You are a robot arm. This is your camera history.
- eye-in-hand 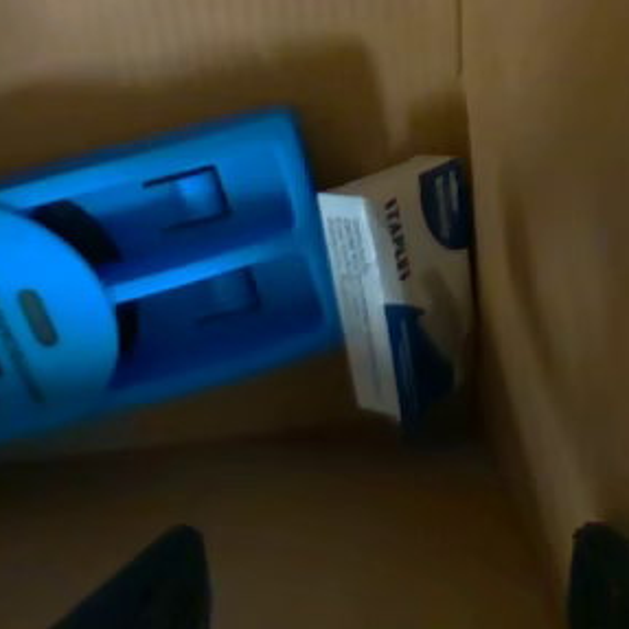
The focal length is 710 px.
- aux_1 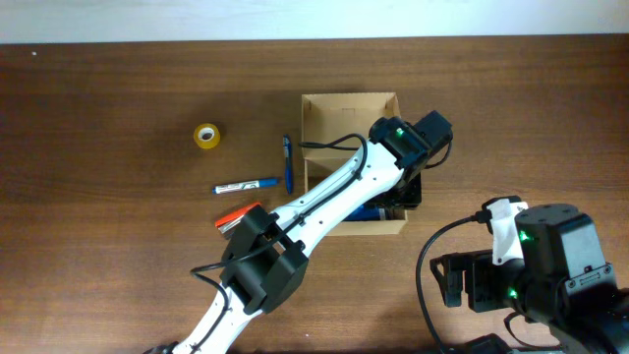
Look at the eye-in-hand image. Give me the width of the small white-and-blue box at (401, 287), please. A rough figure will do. ~3 cm
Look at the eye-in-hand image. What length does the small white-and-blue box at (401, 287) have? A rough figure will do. ~6 cm
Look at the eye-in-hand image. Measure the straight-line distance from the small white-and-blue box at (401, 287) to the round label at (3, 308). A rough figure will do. ~8 cm
